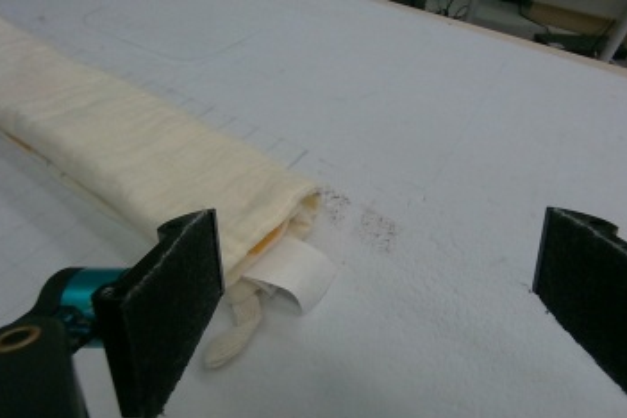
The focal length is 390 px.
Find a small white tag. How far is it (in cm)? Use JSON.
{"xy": [293, 268], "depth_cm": 17.2}
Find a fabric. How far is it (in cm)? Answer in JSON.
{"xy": [163, 168], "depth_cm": 19.0}
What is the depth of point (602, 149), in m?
0.27
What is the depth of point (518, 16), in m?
2.23
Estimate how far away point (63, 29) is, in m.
0.33
